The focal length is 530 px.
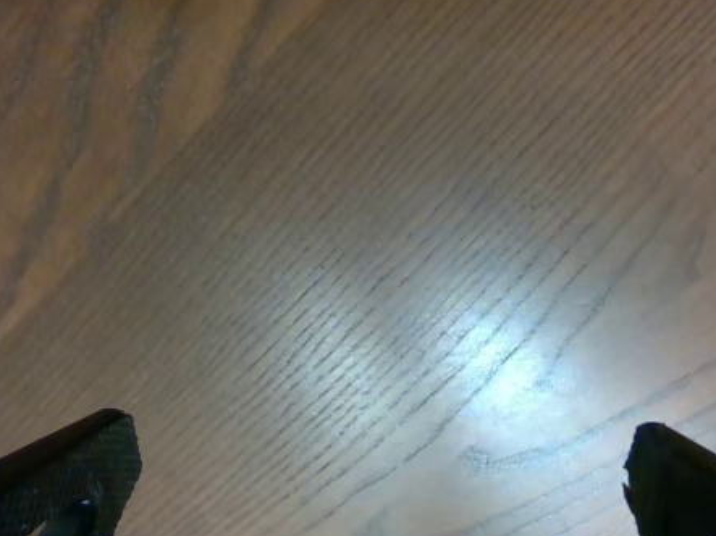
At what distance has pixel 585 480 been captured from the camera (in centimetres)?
25.4

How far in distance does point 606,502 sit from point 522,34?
8.96 inches

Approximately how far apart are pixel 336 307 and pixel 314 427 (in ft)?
0.201

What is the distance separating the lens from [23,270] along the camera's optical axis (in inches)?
8.00

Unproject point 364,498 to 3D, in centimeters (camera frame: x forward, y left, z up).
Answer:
(25.4, -0.3, -11.2)

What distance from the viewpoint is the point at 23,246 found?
0.199 m

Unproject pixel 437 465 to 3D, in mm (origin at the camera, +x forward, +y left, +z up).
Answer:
(247, -38, -94)

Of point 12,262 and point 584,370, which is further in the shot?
point 584,370

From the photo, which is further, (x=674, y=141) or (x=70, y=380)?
(x=70, y=380)

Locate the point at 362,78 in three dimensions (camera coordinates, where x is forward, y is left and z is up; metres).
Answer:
(0.178, -0.002, 0.065)

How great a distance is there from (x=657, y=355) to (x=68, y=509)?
0.228 meters

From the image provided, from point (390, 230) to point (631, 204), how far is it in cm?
9.3

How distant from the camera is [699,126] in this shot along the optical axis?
0.186 m

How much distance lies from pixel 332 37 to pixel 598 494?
9.66 inches

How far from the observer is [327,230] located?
199mm

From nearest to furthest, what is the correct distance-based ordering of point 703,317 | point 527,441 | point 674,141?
point 674,141 → point 703,317 → point 527,441

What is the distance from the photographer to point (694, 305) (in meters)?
0.216

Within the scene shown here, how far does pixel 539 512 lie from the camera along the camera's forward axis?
261 millimetres

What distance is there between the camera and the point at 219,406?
230mm

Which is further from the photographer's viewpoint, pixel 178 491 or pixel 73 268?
pixel 178 491

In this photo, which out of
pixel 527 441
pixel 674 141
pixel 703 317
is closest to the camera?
pixel 674 141

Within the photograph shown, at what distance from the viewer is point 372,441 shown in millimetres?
240

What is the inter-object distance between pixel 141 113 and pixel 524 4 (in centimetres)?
13.4
